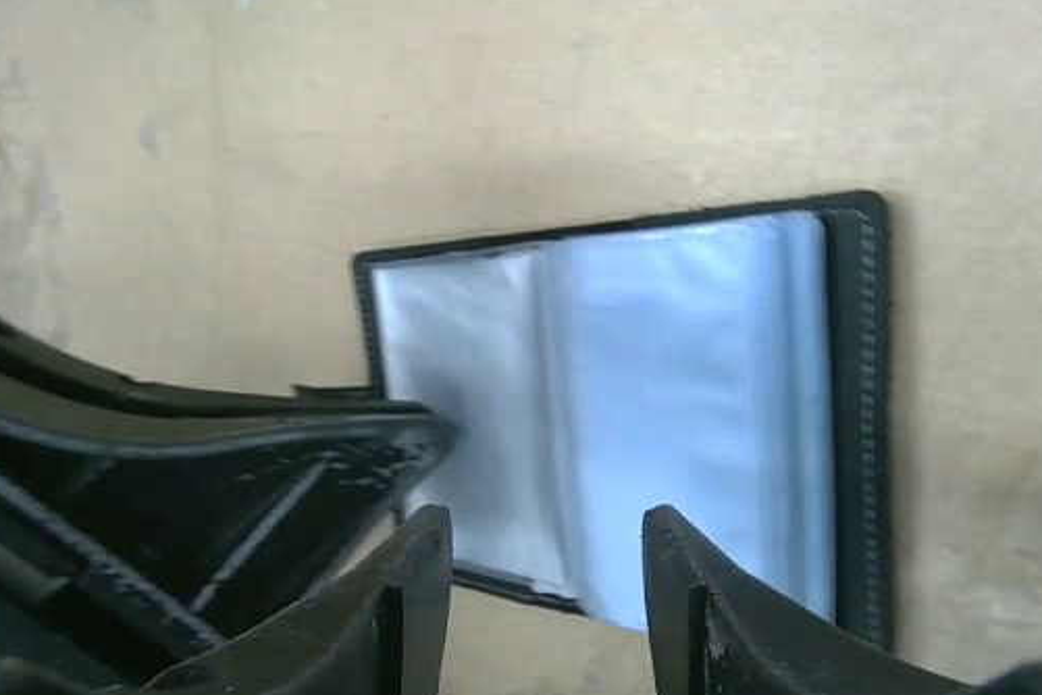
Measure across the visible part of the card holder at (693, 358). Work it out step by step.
Physical size ≈ 9.9 cm
Opposite edges: (620, 222), (629, 626)
Size in the image = √((629 − 620)² + (626 − 222)²) = 404 px
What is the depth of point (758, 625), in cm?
9.0
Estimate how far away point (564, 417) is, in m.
0.20
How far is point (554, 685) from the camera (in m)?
0.24
